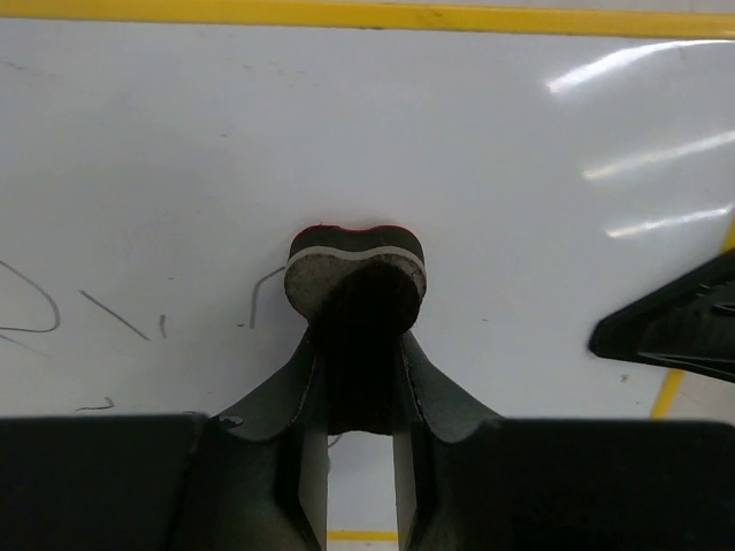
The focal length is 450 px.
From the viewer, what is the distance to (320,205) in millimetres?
153

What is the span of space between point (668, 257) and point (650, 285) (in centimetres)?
1.2

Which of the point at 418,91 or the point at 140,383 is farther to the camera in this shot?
the point at 140,383

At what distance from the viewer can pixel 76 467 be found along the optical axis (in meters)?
0.032

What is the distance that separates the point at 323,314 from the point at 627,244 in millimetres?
111

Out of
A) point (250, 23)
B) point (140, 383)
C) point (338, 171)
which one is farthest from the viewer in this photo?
point (140, 383)

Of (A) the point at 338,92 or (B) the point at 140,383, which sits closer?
(A) the point at 338,92

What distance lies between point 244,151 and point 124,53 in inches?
1.67

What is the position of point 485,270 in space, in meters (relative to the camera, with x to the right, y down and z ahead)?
(0.043, -0.002, 0.164)

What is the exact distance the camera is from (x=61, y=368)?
18.5 cm

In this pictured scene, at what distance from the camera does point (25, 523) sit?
3.0cm

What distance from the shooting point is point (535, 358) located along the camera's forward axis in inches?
7.14

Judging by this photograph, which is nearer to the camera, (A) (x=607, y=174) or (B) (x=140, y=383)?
(A) (x=607, y=174)

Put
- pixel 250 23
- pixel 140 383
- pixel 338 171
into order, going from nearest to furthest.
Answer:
pixel 250 23
pixel 338 171
pixel 140 383

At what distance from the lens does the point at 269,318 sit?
0.174 metres

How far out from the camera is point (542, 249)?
0.159 meters

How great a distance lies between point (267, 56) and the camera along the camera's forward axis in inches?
5.20

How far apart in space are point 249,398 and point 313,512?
0.097ft

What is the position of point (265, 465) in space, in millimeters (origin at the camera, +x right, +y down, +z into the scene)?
(-12, 23, 54)

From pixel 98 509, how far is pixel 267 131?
12.7cm

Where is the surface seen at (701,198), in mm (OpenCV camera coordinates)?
(112, -26, 150)

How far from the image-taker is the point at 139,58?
5.20 inches

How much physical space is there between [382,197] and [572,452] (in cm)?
12.6
